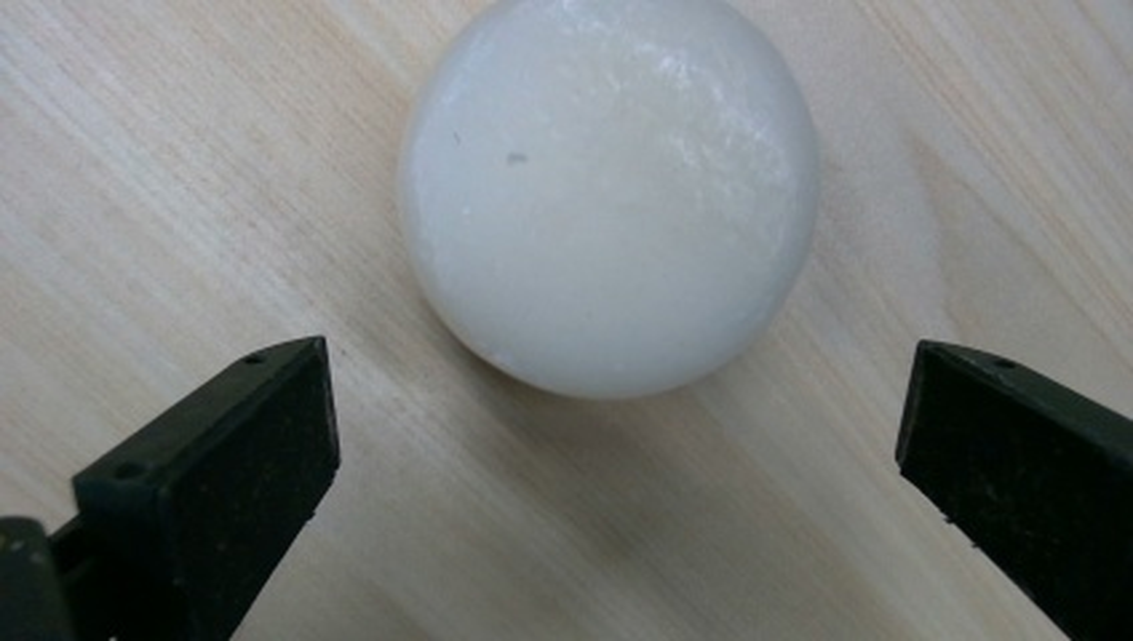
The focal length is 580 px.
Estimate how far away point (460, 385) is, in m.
0.124
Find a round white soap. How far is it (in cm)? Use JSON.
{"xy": [607, 185], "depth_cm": 8.3}
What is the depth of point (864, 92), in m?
0.118
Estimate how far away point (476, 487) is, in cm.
12.8
